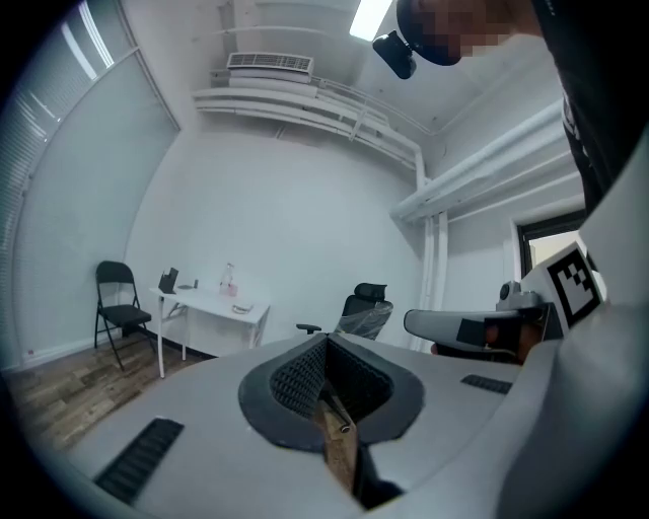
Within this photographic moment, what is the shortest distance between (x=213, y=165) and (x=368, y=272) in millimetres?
2165

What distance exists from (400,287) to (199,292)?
2065 mm

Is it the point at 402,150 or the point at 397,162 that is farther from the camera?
the point at 397,162

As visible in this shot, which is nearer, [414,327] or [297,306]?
[414,327]

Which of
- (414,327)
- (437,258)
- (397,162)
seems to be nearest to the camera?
(414,327)

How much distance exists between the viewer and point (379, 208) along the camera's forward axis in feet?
5.86

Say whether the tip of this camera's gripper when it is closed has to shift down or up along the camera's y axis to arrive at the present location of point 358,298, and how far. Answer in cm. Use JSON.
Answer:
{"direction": "down", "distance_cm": 33.7}

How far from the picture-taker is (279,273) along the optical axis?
4.709 ft

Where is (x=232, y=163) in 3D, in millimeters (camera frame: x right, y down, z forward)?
(-1051, -1092, 1432)

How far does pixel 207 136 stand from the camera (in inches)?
54.26

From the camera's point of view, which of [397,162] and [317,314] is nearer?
[317,314]

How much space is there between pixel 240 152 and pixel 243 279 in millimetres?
1476

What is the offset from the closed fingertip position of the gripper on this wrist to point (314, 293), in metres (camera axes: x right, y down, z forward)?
(-0.107, 0.289, 1.382)

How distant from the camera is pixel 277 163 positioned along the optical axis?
155.0 cm

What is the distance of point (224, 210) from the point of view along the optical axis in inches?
53.91

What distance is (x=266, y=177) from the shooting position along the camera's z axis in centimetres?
150.3

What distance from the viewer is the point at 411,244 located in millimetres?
1842

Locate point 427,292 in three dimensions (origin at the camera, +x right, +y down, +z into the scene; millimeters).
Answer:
(1046, 342, 1378)

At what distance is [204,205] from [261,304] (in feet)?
3.93

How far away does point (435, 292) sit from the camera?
1.28 meters

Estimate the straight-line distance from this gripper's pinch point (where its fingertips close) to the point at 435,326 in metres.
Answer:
0.10

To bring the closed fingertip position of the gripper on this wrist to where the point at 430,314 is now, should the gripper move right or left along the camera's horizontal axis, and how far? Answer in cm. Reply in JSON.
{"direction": "right", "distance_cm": 9.9}

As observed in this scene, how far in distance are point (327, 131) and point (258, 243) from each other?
5.879 feet

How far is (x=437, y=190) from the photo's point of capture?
1.14 meters

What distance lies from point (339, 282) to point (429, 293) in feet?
3.08

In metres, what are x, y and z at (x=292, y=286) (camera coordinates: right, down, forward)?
(-0.312, 0.265, 1.451)

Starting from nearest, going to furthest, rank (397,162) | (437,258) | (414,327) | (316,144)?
1. (414,327)
2. (437,258)
3. (316,144)
4. (397,162)
